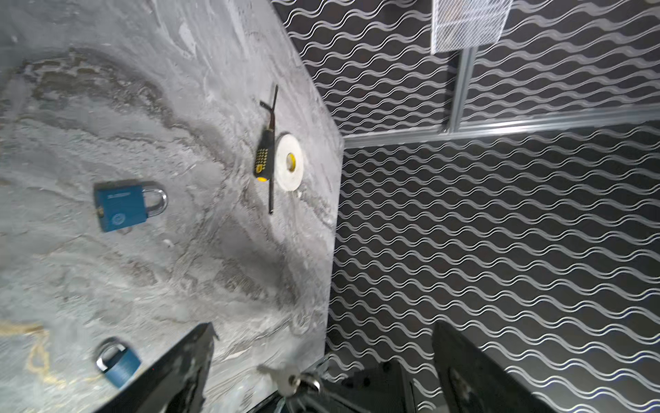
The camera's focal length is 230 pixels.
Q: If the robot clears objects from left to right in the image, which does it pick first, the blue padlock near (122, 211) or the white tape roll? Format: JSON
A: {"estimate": "the blue padlock"}
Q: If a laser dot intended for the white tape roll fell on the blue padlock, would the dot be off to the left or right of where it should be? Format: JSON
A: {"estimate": "left"}
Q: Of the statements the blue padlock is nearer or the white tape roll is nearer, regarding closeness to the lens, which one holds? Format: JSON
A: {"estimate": "the blue padlock is nearer"}
